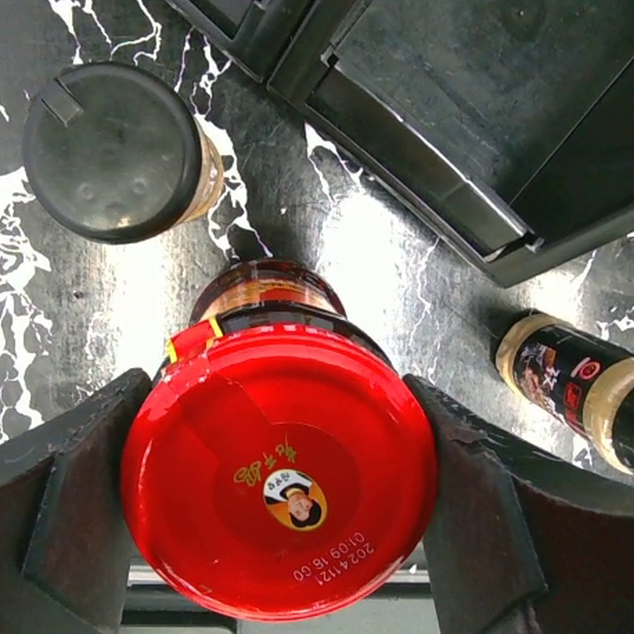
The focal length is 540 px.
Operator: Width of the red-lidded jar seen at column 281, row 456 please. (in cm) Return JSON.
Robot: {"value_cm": 6}
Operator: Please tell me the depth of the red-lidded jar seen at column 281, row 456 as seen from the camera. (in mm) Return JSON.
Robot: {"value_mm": 105}
